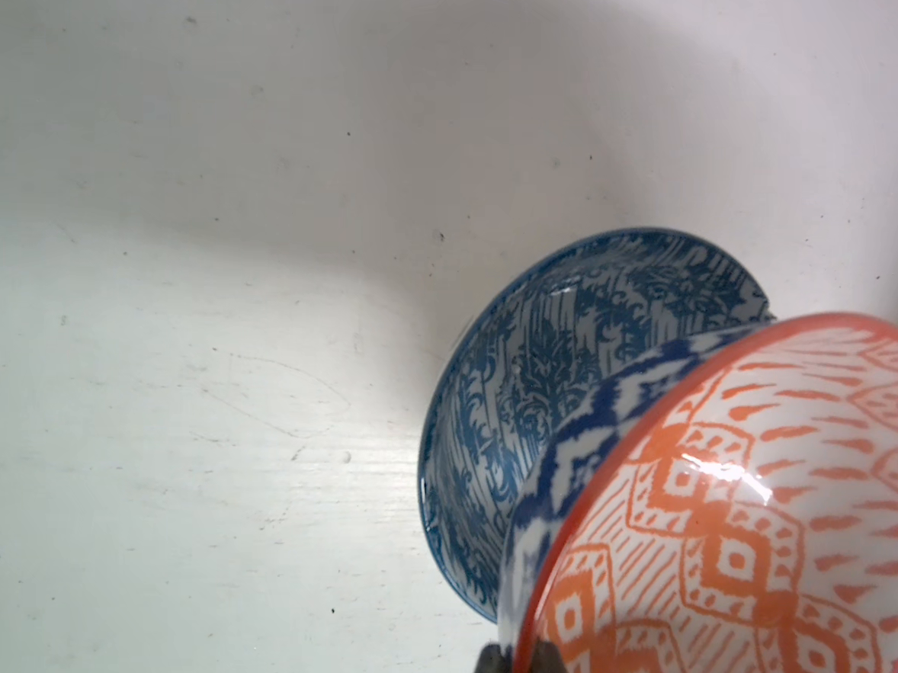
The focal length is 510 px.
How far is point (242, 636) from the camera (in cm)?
18.3
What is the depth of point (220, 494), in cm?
16.6
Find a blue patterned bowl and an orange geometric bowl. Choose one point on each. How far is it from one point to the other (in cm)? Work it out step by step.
Blue patterned bowl: at (627, 291), depth ≈ 17.0 cm
Orange geometric bowl: at (734, 574), depth ≈ 15.2 cm
Difference in the image plane ≈ 8.6 cm
Depth difference = 17.0 − 15.2 = 1.8 cm
Distance = √(difference in the image plane² + depth difference²) = √(8.6² + 1.8²) = 8.8 cm
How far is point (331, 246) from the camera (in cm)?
15.5
